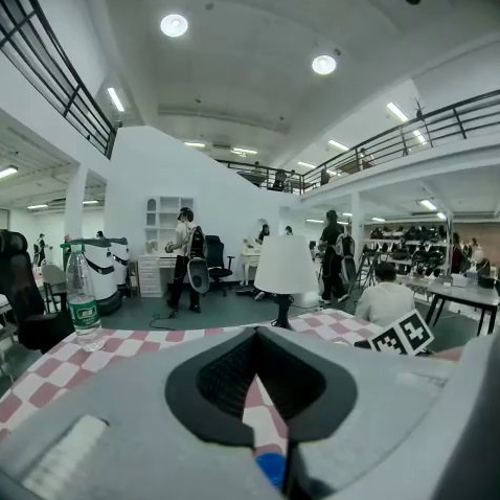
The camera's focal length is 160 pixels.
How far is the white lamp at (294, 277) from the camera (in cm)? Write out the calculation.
Physical size ≈ 18.2 cm
Opposite edges: (257, 287), (314, 273)
Size in pixels = √((314 - 257)² + (287 - 273)²) = 59 px
Depth = focal length · physical size / size in pixels = 160 · 18.2 / 59 = 49.4 cm
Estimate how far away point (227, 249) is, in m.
3.42
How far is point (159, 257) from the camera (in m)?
2.53
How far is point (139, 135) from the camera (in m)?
2.58
